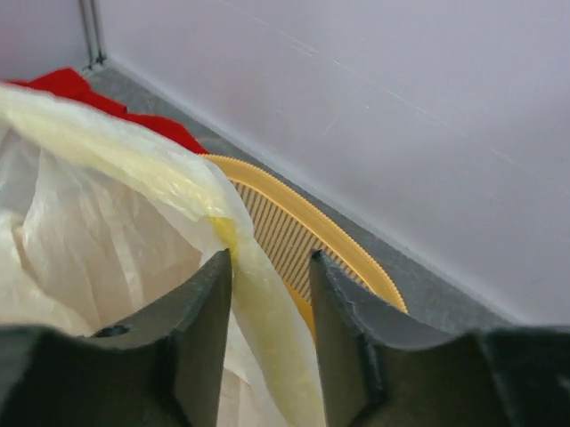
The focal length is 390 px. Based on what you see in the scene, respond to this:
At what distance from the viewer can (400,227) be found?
0.699 meters

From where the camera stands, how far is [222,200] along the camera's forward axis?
0.522 feet

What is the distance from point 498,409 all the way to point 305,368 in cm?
15.1

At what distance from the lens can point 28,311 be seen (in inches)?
8.56

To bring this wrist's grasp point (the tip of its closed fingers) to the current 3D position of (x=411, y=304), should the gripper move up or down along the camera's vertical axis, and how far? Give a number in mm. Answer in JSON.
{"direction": "down", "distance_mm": 131}

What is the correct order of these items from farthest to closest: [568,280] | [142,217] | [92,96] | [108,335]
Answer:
[92,96]
[568,280]
[142,217]
[108,335]

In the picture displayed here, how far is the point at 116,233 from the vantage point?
0.270 m

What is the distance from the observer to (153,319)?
80 millimetres

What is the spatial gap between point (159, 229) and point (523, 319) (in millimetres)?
649

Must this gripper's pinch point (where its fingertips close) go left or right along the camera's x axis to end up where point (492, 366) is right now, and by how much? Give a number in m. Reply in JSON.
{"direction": "right", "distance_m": 0.023}

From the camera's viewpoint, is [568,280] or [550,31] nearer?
[550,31]

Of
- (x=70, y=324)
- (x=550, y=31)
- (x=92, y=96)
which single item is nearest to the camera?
(x=70, y=324)

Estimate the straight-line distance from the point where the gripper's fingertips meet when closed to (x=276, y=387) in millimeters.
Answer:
65

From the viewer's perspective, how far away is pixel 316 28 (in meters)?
0.568

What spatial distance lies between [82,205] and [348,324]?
0.772 feet

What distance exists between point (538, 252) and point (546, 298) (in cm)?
9.5

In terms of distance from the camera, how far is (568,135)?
1.566ft

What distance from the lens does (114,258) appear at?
27.0 cm

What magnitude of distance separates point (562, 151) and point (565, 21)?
0.509 ft

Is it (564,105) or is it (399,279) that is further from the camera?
(399,279)

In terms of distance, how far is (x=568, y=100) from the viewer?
1.500ft

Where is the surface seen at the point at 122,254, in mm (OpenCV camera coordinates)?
(-117, 30, 273)

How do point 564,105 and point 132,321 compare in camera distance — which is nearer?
point 132,321

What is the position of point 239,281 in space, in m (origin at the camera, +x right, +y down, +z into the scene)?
(-0.019, 0.028, 0.155)

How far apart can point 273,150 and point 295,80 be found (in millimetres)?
156

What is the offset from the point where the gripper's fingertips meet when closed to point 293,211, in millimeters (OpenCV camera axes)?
(12, -19, 166)

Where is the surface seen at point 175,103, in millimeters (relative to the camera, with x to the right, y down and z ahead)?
(-233, -233, 808)
